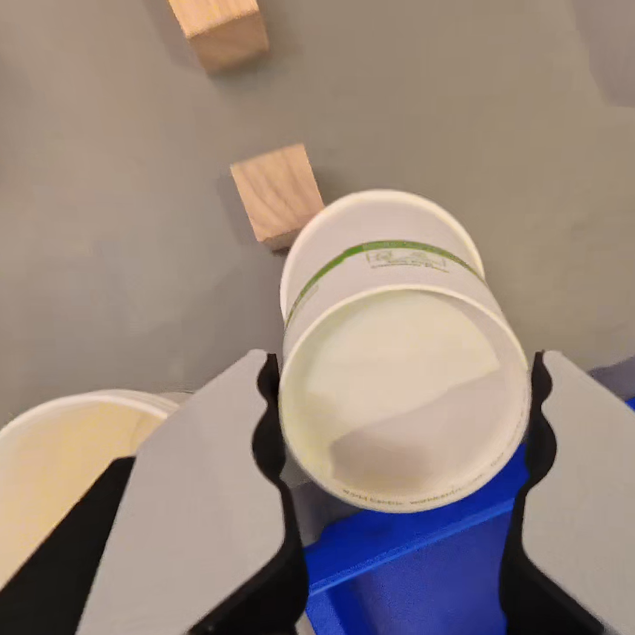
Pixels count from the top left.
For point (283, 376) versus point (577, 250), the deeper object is point (577, 250).
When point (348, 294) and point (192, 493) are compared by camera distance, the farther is point (348, 294).
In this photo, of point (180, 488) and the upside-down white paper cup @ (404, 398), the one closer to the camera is point (180, 488).
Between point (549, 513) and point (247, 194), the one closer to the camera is point (549, 513).
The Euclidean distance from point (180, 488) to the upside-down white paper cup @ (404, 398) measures 5 cm.
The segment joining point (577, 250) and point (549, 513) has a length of 28 cm.
